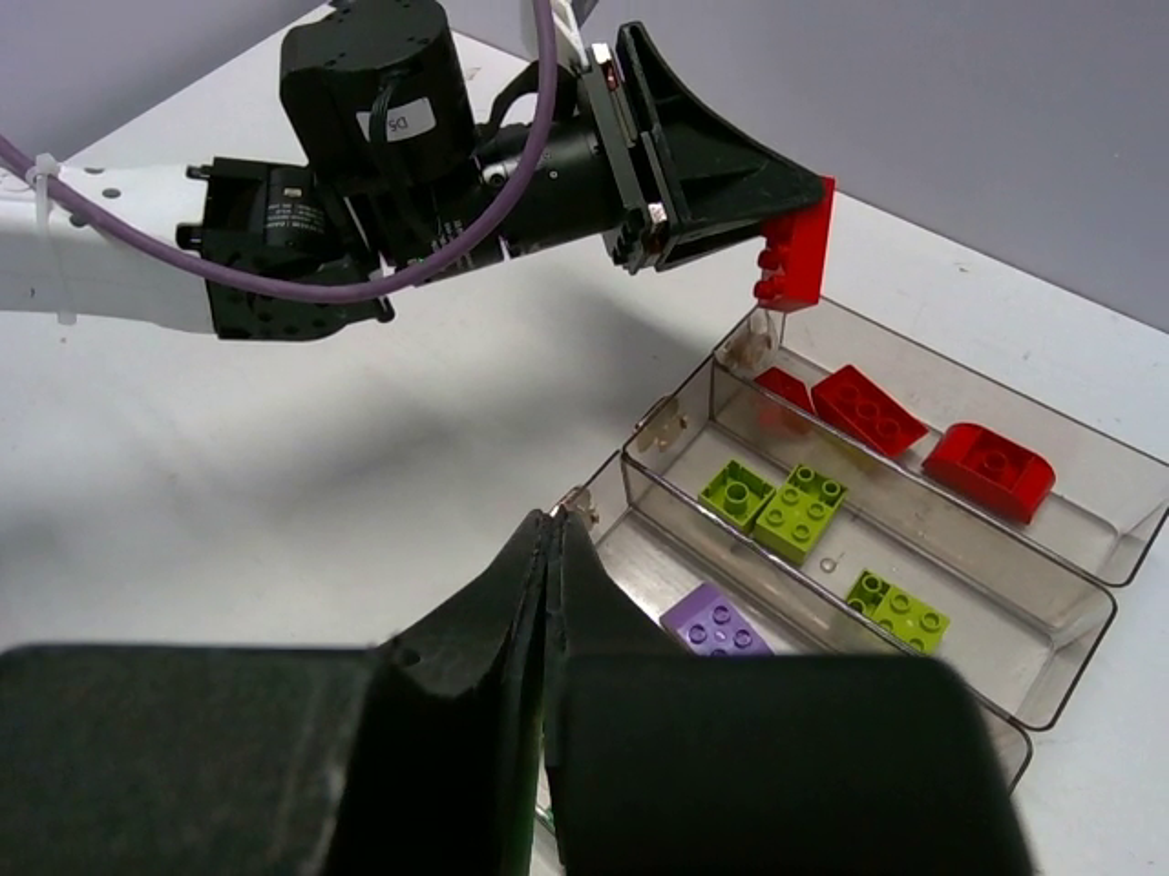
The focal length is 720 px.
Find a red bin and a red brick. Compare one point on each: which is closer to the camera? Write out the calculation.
Red bin: pixel (923, 365), depth ≈ 40.6 cm
Red brick: pixel (799, 252), depth ≈ 34.4 cm
Depths: 34.4 < 40.6
Closer: red brick
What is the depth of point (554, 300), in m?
0.535
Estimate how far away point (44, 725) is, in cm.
3.1
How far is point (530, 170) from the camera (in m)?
0.292
